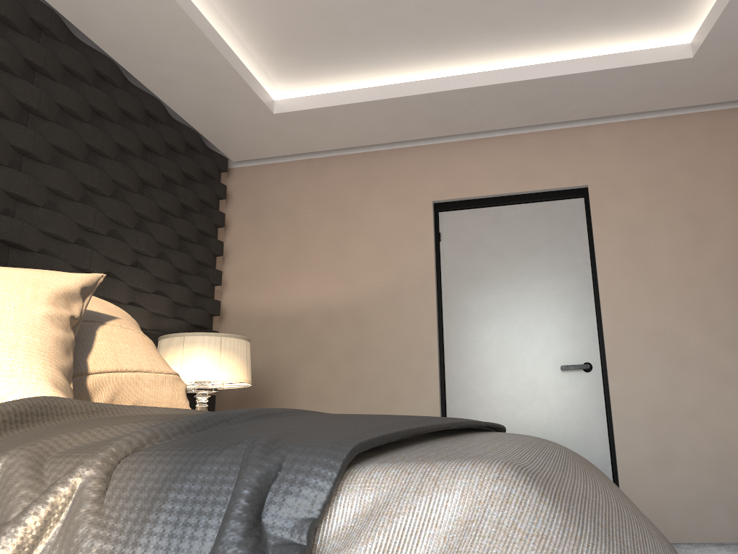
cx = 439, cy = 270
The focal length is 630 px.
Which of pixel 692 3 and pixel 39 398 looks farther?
pixel 692 3

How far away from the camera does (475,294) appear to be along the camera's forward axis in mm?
4003

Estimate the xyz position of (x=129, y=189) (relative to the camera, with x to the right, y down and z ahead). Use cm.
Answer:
(-161, -42, 330)

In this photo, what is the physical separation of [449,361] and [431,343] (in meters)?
0.16

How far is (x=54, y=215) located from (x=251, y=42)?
1.37 meters

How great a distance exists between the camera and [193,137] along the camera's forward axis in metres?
3.93

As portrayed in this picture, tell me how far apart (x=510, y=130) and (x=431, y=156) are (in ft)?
1.81

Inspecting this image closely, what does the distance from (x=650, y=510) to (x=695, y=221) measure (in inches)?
66.2

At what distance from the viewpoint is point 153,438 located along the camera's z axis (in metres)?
0.59

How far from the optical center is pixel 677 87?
3.67 m

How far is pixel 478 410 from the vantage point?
3.82m

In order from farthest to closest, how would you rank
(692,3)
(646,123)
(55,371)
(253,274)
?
(253,274)
(646,123)
(692,3)
(55,371)

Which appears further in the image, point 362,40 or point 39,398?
point 362,40

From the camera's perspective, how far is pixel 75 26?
3.09 m

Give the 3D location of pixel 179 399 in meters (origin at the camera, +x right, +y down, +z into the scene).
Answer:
(-0.69, 0.34, 1.68)

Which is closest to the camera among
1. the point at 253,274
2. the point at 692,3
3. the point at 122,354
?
the point at 122,354

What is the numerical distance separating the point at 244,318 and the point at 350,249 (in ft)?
2.76

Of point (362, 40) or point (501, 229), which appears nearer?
point (362, 40)

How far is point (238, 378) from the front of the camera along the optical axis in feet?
9.88

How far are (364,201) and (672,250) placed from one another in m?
1.98

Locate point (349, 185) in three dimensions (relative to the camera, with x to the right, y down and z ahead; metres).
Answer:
(-0.61, -0.58, 4.30)

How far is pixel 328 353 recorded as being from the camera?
4.04 meters

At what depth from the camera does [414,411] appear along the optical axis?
3842 mm
